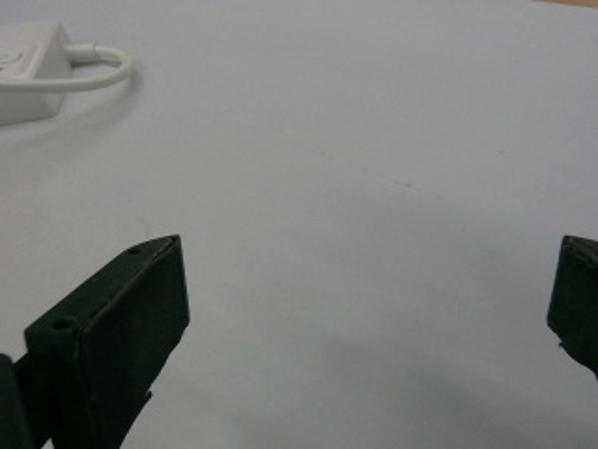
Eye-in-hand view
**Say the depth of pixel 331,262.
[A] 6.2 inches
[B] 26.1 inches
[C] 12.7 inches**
[A]

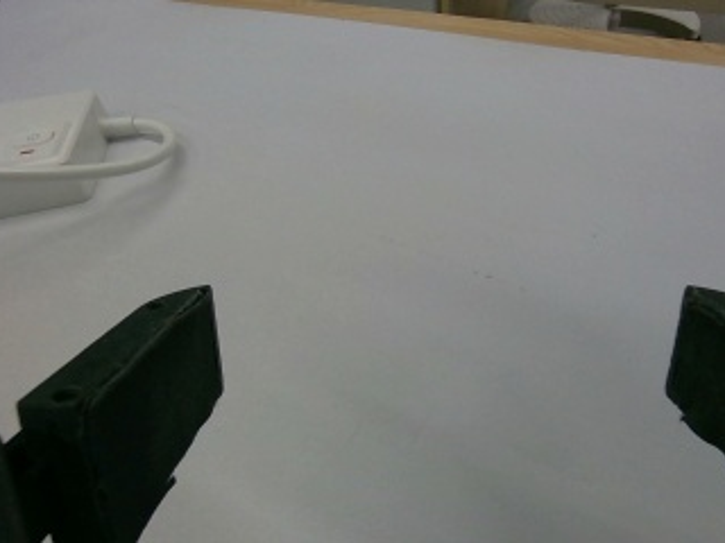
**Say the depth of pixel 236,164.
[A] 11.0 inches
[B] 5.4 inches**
[A]

